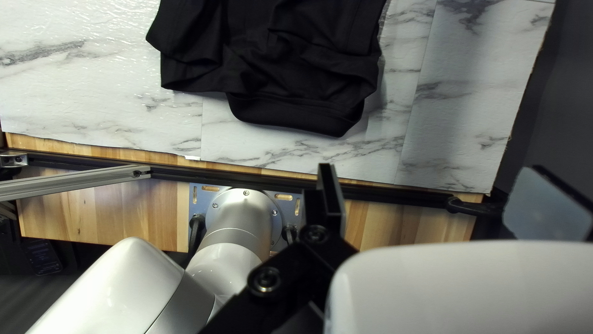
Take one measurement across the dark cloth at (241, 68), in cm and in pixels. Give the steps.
Real size ≈ 29.4 cm
Edges: (161, 68), (377, 68)
Size in the image = 377 - 161 = 216 px
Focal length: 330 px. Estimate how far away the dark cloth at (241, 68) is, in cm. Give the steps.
Distance = focal length · real size / size in the image = 330 · 29.4 / 216 = 44.9 cm
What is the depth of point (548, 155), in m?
0.483
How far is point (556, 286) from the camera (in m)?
0.068
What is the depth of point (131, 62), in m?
0.466
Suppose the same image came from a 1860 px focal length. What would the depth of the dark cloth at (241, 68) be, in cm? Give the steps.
Distance = focal length · real size / size in the image = 1860 · 29.4 / 216 = 253.2 cm
